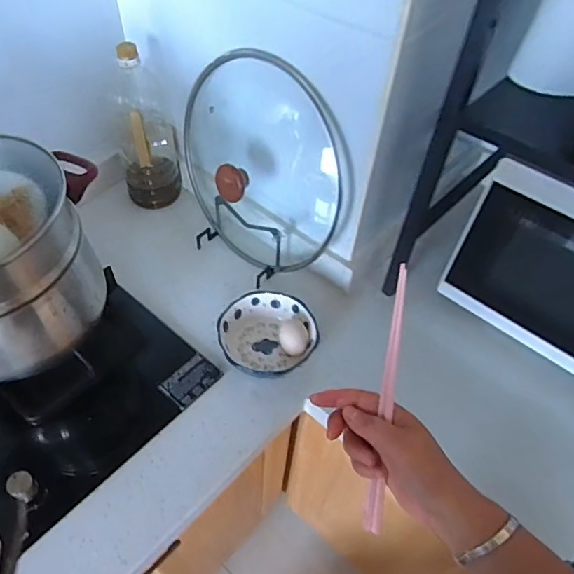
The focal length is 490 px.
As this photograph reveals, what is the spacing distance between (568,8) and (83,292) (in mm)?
642

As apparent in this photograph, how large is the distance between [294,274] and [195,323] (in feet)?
0.64

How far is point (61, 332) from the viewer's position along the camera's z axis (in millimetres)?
636

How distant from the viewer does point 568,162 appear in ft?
1.89

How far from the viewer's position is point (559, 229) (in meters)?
0.64

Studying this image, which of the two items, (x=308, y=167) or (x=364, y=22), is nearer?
(x=364, y=22)

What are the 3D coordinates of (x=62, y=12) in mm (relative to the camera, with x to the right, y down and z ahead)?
(-388, -453, 855)

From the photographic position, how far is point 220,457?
64.7 centimetres

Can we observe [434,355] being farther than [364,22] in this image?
Yes

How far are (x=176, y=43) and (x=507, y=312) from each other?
0.66 meters

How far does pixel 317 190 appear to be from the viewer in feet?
2.82

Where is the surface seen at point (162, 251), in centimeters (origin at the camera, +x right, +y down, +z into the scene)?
(-24.4, -5.8, 92.6)

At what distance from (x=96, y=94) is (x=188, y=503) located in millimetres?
741

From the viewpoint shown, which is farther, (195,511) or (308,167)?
(308,167)

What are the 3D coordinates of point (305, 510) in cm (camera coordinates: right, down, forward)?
(3.7, 56.1, 116.2)

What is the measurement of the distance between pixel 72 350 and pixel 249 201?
399mm

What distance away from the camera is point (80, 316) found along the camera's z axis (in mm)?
649

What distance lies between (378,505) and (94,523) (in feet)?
1.25

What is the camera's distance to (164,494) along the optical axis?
2.002 feet

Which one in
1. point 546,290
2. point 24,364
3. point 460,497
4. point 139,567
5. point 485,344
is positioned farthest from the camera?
point 485,344

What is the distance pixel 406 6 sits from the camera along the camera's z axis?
55.1 cm

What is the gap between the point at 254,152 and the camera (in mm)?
847

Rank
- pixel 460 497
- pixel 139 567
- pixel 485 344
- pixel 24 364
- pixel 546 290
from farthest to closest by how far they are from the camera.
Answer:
pixel 485 344 > pixel 546 290 > pixel 24 364 > pixel 139 567 > pixel 460 497
